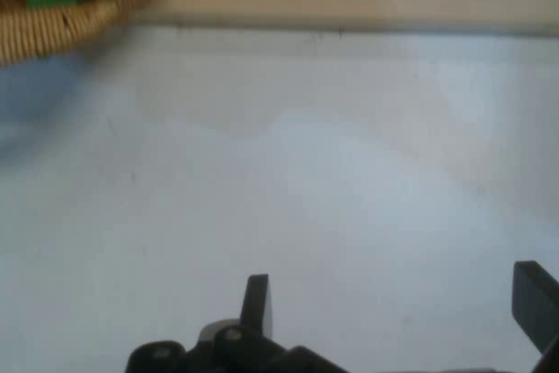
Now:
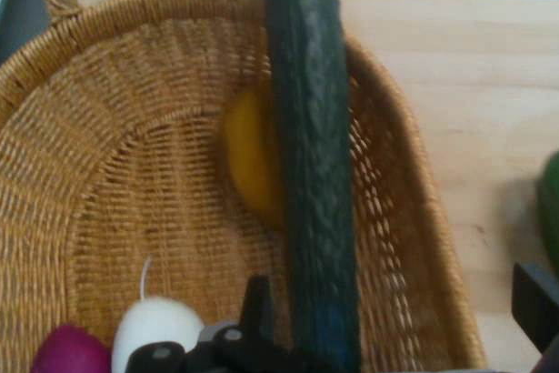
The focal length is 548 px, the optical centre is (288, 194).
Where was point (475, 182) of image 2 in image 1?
out of view
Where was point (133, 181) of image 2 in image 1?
out of view
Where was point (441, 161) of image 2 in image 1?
out of view
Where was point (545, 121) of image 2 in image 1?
out of view
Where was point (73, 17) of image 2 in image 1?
out of view
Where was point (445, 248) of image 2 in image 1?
out of view
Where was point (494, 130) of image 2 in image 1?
out of view
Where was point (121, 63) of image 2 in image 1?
out of view
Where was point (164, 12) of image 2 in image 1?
out of view
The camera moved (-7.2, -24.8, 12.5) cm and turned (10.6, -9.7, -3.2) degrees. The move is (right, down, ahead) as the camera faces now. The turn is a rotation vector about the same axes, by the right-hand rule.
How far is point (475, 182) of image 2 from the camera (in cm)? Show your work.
In image 1: out of view, so can't triangulate
Depth ≈ 33.5 cm
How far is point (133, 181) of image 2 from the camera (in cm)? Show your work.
In image 1: out of view, so can't triangulate
Depth ≈ 34.2 cm
